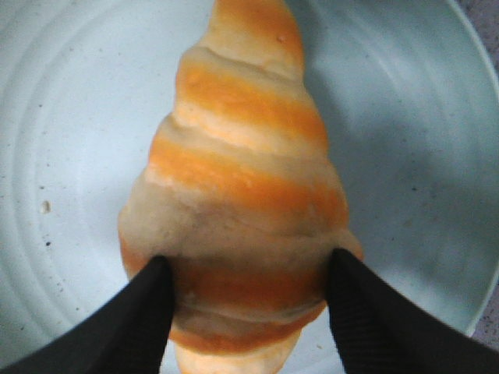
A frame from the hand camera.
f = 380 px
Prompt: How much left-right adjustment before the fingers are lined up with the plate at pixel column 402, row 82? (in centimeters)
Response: 6.0 to the right

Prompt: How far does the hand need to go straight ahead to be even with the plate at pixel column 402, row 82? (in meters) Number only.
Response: 0.057

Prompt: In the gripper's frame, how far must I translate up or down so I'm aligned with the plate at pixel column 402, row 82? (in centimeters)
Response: 5.3 up

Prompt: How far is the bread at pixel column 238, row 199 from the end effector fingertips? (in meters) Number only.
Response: 0.028

